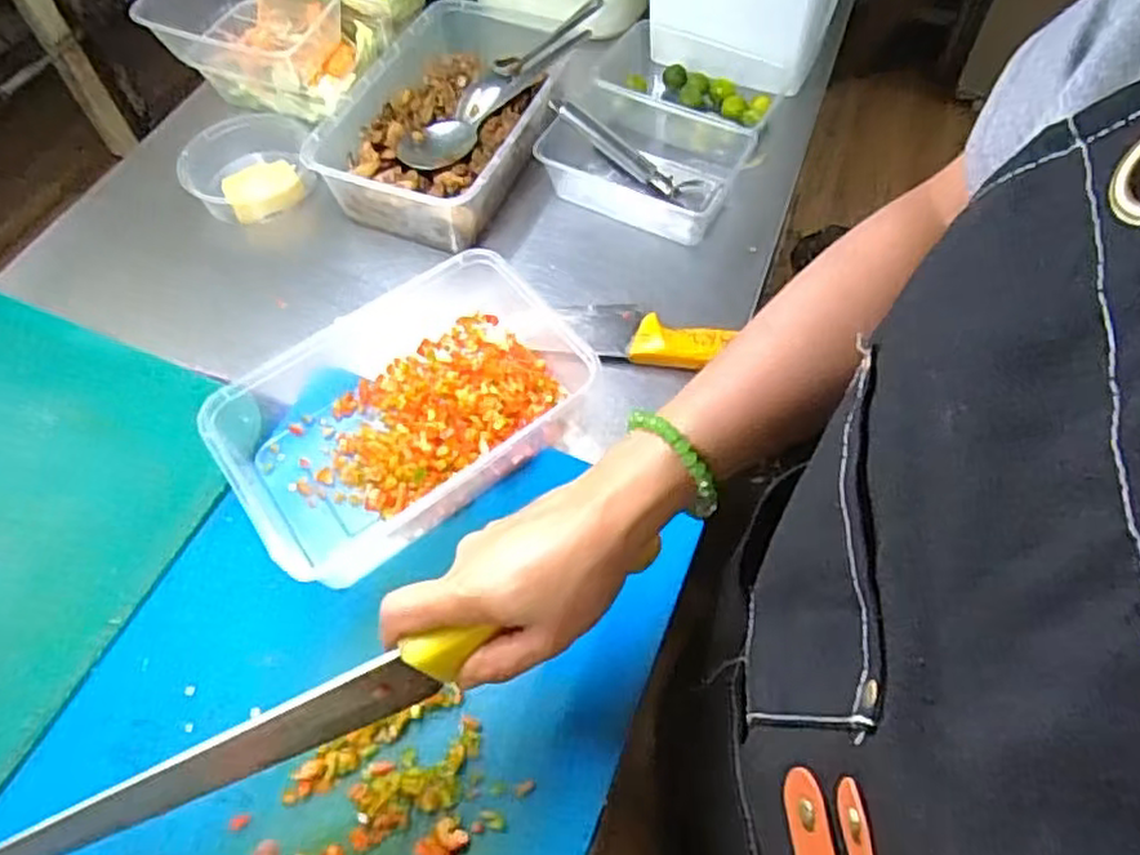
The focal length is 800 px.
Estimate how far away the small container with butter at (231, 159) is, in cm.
72.5
